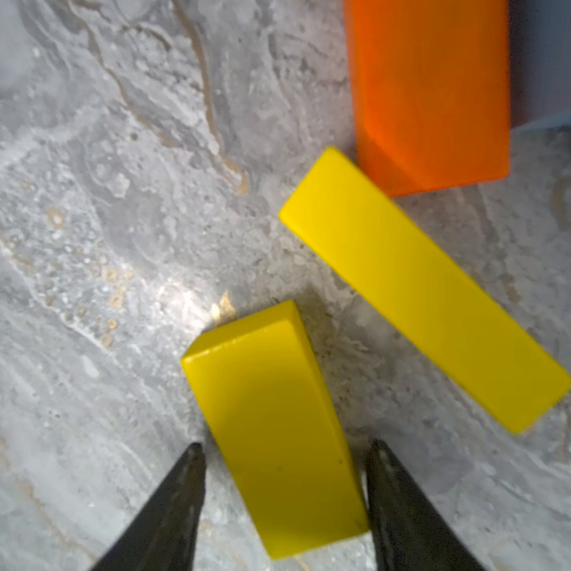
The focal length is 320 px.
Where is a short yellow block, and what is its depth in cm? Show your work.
Position in the image: (275, 420)
Endpoints: (222, 455), (336, 413)
Span in the image = sqrt((336 - 222)^2 + (455 - 413)^2) = 121 px
True span ≈ 3.1 cm
Distance from the camera = focal length * true span / span in the image = 320 * 3.1 / 121 = 8.2 cm
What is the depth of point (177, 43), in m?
0.08
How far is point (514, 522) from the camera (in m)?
0.10
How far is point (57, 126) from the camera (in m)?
0.08
